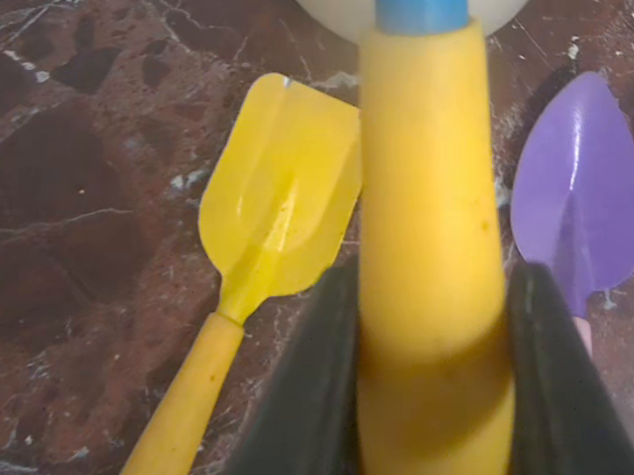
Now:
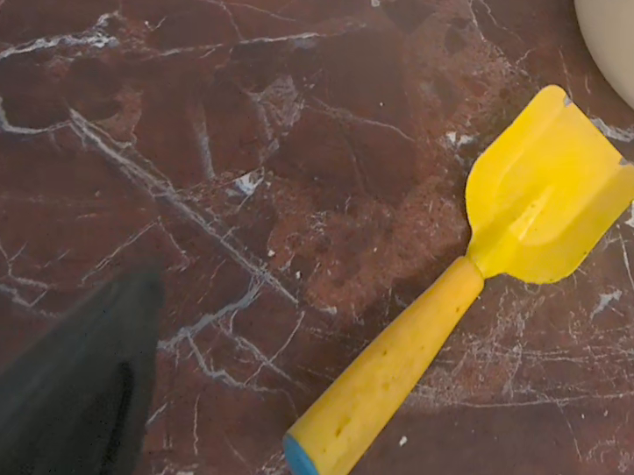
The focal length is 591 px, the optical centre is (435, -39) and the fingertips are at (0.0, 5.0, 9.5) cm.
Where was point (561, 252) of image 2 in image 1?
[323, 240]
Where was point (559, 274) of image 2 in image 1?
[327, 262]
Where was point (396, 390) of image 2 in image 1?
out of view
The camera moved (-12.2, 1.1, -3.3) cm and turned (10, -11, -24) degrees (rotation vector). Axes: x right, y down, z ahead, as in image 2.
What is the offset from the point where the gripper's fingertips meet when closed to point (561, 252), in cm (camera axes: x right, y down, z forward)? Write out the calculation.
Same point in image 1: (323, 240)
Lens distortion: small
With the camera's turn undone = (323, 240) rotated by (-10, 11, 24) degrees = (299, 309)
Disparity in x = 299 - 561 = -262 px
Pixels from centre = 299 - 435 = -136 px
Depth = (focal length * move right - pixels from centre * move ahead) / disparity = (591 * (-12.2) - (-136) * (-3.3)) / (-262) = (-7210.2 - 448.8) / (-262) = -7659 / (-262) = 29.2 cm
Right of the camera ≈ 6.2 cm
Down from the camera ≈ 13.5 cm
Offset = (right, down, depth) - fingertips = (6.2, 13.5, 29.2) - (0.0, 5.0, 9.5) = (6.2, 8.5, 19.7) cm
If I closed now, would that point be between the fingertips? no
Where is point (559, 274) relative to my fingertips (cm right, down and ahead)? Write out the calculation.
Same point in image 1: (327, 262)
Lens distortion: small
With the camera's turn undone = (327, 262) rotated by (-10, 11, 24) degrees = (292, 334)
Disparity in x = 292 - 559 = -267 px
Pixels from centre = 292 - 435 = -143 px
Depth = (focal length * move right - pixels from centre * move ahead) / disparity = (591 * (-12.2) - (-143) * (-3.3)) / (-267) = (-7210.2 - 471.9) / (-267) = -7682.1 / (-267) = 28.8 cm
Right of the camera ≈ 6.1 cm
Down from the camera ≈ 14.3 cm
Offset = (right, down, depth) - fingertips = (6.1, 14.3, 28.8) - (0.0, 5.0, 9.5) = (6.1, 9.3, 19.3) cm
If I closed now, would that point be between the fingertips? no
